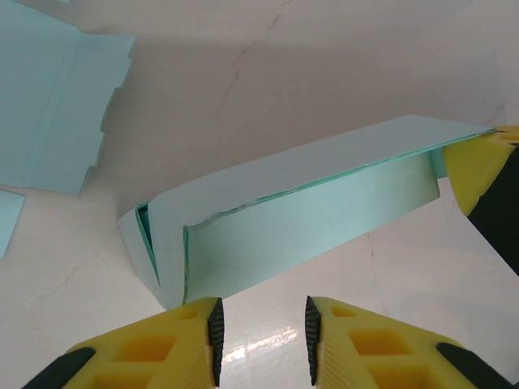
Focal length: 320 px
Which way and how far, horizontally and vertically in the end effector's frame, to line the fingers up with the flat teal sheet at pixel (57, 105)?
11.9 centimetres left, 3.9 centimetres up
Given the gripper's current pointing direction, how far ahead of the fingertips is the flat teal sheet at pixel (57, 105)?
11.6 centimetres
